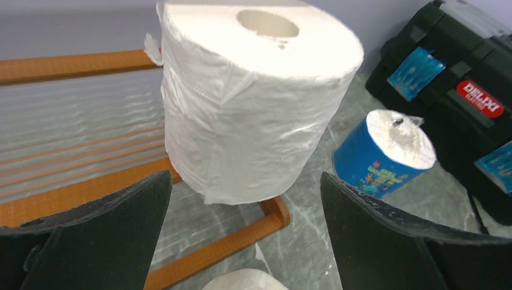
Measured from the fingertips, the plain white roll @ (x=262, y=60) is 6.7 cm away.
